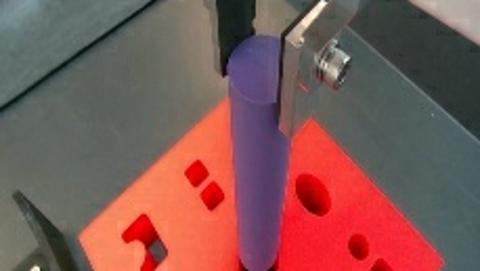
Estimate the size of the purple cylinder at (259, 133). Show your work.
Real size ≈ 14.4 cm
Opposite edges: (253, 36), (268, 269)
Size in pixels = √((268 - 253)² + (269 - 36)²) = 233 px
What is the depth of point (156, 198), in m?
0.308
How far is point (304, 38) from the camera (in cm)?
11.2
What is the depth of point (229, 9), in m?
0.140
